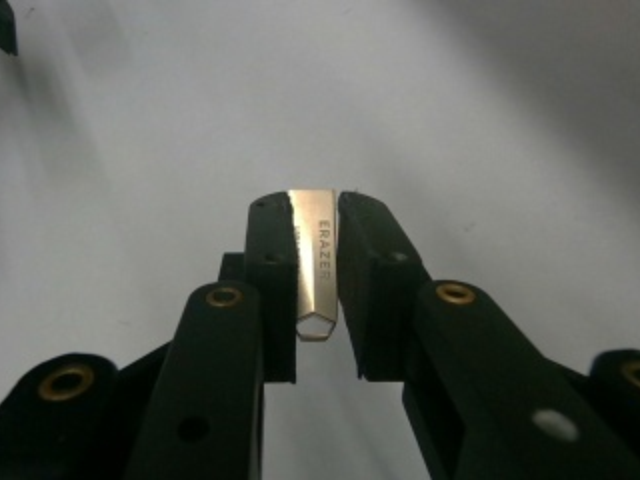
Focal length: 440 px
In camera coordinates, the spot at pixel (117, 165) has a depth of 19.6 centimeters.
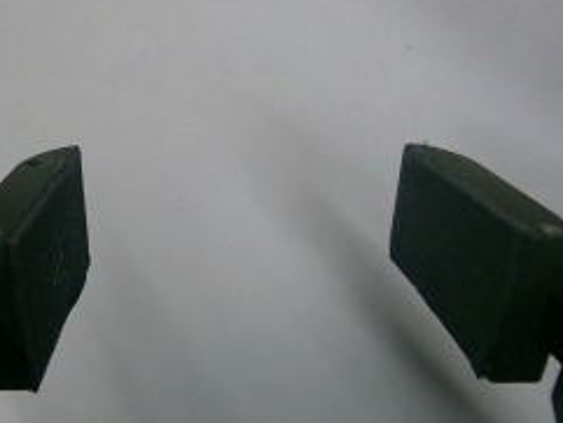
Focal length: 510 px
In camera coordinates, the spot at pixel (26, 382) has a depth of 7.3 centimeters.
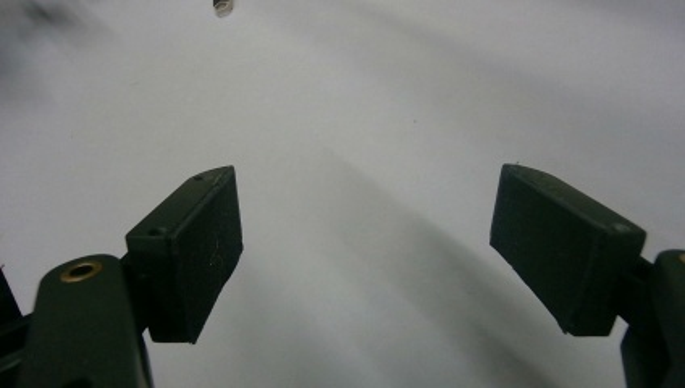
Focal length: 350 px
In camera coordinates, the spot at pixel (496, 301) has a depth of 11.9 centimeters.
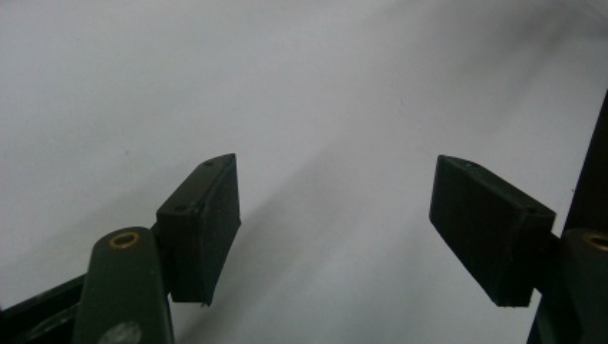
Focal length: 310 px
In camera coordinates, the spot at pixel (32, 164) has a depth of 12.3 centimeters.
